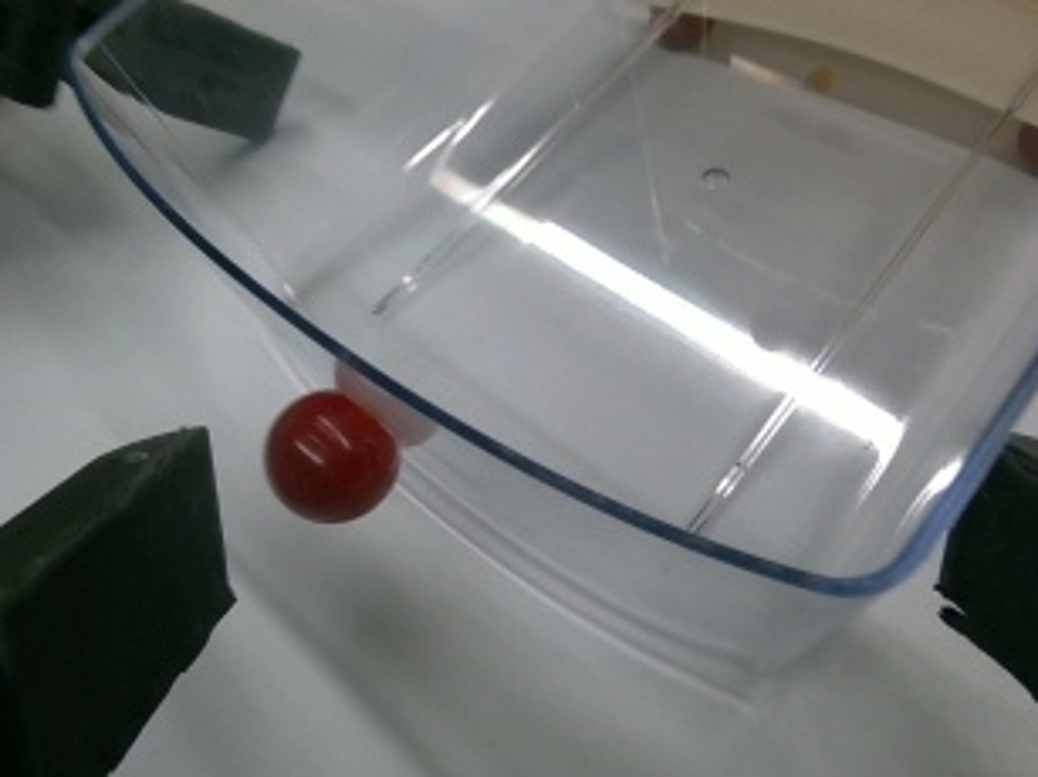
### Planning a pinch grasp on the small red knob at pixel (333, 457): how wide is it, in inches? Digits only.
0.7

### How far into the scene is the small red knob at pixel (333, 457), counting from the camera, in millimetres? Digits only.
97

